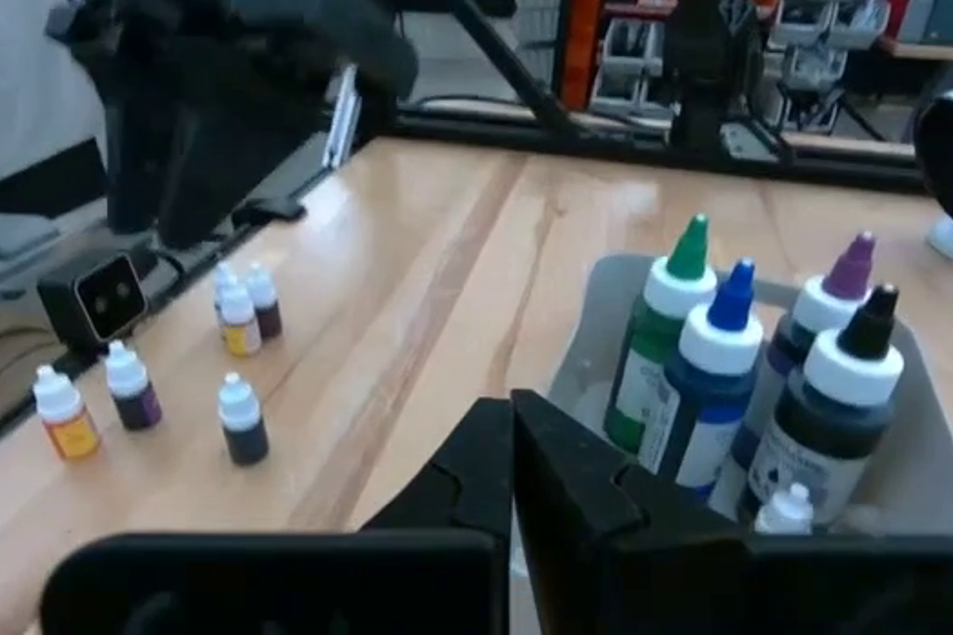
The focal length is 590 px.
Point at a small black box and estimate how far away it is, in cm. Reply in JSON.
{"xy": [91, 295], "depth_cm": 33.4}
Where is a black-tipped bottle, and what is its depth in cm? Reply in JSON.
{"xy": [835, 408], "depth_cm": 20.6}
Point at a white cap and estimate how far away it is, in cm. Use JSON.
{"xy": [240, 410], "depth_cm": 26.6}
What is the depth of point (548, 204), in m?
0.547
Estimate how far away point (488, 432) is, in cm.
8.6
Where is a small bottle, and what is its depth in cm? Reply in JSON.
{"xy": [71, 428], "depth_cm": 27.5}
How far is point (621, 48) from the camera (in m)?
2.291
